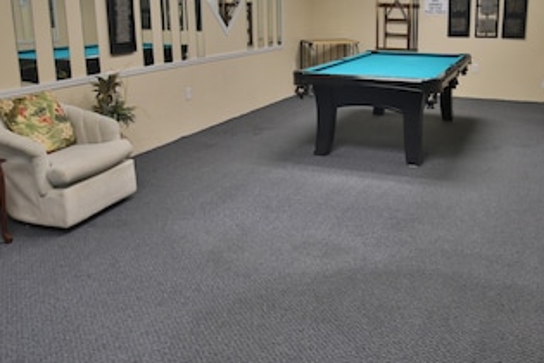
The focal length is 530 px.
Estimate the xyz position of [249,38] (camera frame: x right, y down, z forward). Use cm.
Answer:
(-28, -190, 692)

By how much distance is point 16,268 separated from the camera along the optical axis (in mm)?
3223

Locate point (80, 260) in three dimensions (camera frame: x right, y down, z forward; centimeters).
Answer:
(-107, 43, 327)

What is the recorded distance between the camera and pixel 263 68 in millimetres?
7321

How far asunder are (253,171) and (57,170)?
5.38 ft

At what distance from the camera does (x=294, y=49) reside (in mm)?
8102

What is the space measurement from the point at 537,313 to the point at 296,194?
204 cm

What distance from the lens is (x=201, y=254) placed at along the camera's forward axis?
323cm

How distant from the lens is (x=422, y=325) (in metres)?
2.43

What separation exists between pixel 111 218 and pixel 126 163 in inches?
17.3

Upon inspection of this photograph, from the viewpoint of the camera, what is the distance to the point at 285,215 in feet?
12.2

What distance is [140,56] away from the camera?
204 inches

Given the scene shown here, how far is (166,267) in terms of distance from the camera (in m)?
3.12

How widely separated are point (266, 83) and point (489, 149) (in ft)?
11.4

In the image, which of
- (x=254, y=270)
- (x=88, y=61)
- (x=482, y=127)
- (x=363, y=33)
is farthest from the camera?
(x=363, y=33)

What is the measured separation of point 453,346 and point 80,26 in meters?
3.82

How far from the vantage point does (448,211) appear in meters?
3.64

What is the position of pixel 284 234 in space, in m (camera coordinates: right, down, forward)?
(0.09, 0.32, 3.44)

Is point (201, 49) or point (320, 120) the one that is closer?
point (320, 120)

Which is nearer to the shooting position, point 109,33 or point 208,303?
point 208,303

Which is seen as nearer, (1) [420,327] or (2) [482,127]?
(1) [420,327]

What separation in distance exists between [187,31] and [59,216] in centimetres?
283

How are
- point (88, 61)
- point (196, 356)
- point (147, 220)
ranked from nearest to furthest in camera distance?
point (196, 356) < point (147, 220) < point (88, 61)
